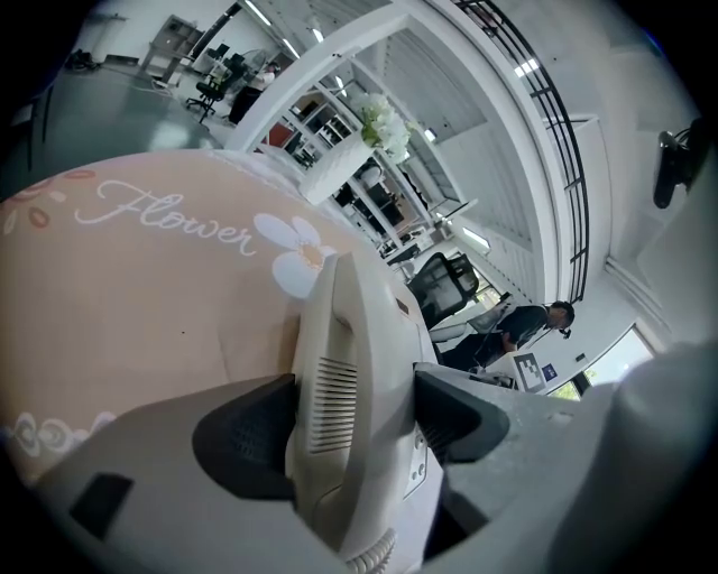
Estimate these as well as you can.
Input: How far do you reckon the surface at column 496, row 294 is from the surface at column 248, row 354? A rough figure will do.
Output: 17 ft.
Input: Camera-wise, the surface at column 224, row 159 or the surface at column 248, row 301, which is closer?
Output: The surface at column 248, row 301.
Input: How far is the surface at column 248, row 301 to the surface at column 362, row 210? A rough figure will do.
Output: 8 ft.
Input: I wonder if the surface at column 361, row 224 is further away from the camera than the surface at column 248, row 354. (Y/N)
Output: Y.
Input: Along the viewing direction, how far away is the surface at column 496, row 294? A rough figure will do.
Output: 12 ft.
